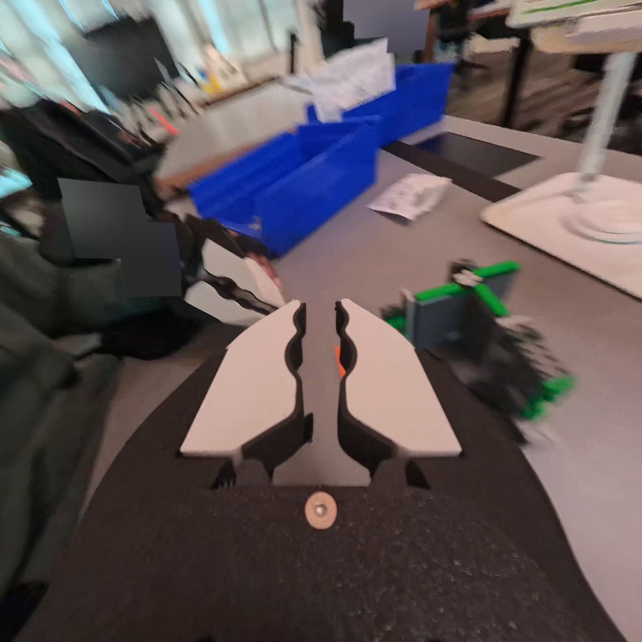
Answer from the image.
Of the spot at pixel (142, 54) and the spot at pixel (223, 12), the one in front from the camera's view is the spot at pixel (142, 54).
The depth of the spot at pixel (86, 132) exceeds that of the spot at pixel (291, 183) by eight hundred fourteen millimetres.
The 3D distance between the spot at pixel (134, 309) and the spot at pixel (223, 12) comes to seven thousand one hundred thirty-three millimetres.
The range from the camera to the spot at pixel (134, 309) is three hundred seventy-six millimetres.
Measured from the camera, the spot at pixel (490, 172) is four hundred forty-two millimetres away.
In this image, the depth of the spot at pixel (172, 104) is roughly four thousand three hundred thirty-five millimetres.
